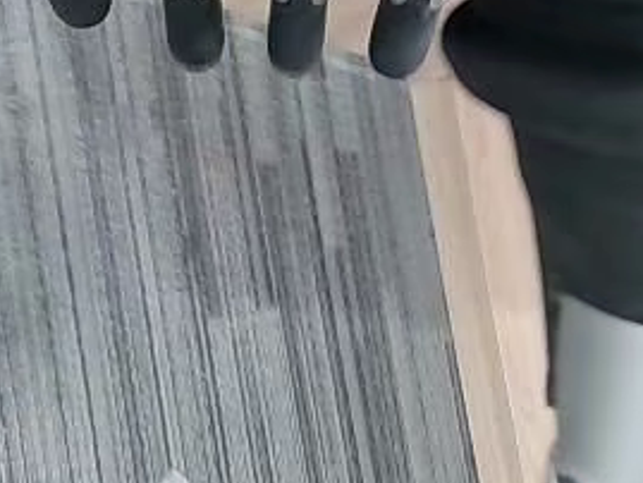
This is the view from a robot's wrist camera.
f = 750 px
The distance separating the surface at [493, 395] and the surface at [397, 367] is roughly 101 mm.
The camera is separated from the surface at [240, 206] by 684 mm.
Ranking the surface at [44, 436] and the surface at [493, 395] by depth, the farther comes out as the surface at [493, 395].
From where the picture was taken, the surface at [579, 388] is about 85 mm away.
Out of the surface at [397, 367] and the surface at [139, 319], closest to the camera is the surface at [139, 319].
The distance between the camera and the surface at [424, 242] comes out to 803 mm.
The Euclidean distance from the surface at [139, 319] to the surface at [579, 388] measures 568 mm.
